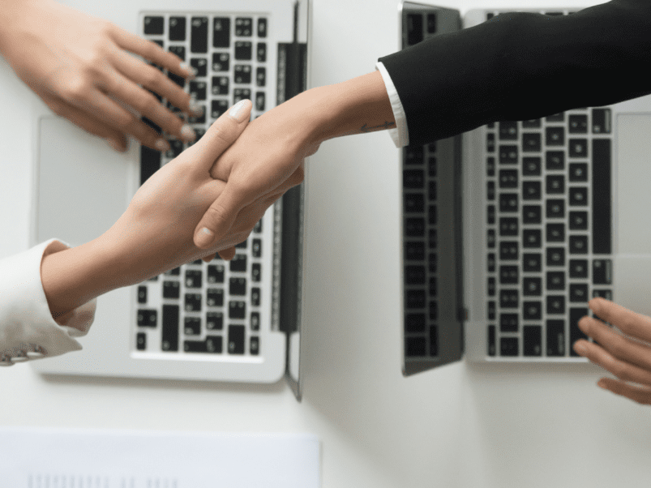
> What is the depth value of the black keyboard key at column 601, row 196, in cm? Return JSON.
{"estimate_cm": 64.2}
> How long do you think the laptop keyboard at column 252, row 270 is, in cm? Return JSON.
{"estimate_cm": 28.7}
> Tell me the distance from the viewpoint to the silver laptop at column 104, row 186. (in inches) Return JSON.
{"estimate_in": 25.9}
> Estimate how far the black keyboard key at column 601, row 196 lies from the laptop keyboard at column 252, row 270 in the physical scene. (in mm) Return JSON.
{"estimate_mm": 299}
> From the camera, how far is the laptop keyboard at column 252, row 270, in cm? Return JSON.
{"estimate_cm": 65.1}
